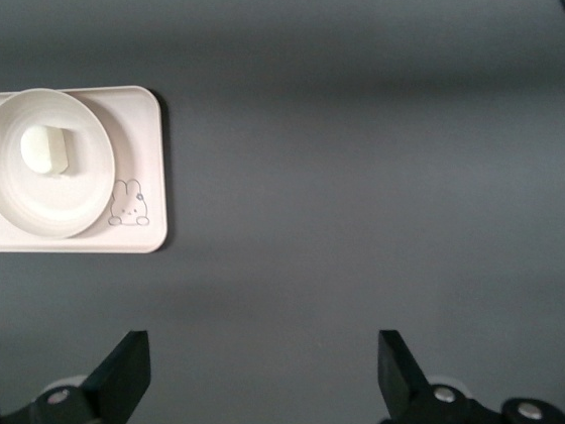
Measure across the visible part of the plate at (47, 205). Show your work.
Real span ≈ 20.0 cm
Opposite edges: (46, 89), (46, 236)
Span in pixels = 236 − 89 = 147 px
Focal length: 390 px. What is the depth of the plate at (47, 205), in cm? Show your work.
Distance from the camera = focal length × real span ÷ span in pixels = 390 × 20.0 ÷ 147 = 53.1 cm
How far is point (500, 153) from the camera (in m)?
0.47
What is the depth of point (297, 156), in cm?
50.3
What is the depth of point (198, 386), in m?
0.56
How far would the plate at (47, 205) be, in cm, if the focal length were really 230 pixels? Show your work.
Distance from the camera = focal length × real span ÷ span in pixels = 230 × 20.0 ÷ 147 = 31.3 cm
